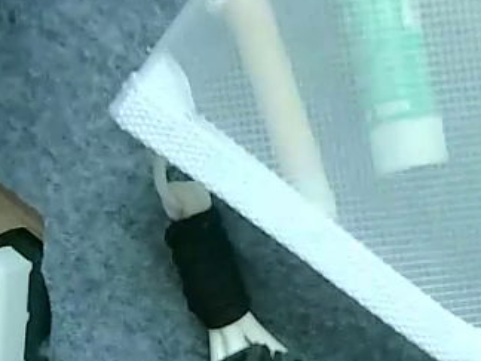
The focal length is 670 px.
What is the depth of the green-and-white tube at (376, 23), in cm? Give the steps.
Real size ≈ 2.0 cm
Edges: (347, 30), (420, 15)
Size in the image = √((420 − 347)² + (30 − 15)²) = 75 px
Depth = focal length × real size ÷ size in the image = 670 × 2.0 ÷ 75 = 17.9 cm
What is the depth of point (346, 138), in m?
0.186
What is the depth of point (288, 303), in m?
0.195
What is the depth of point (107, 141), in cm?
19.6
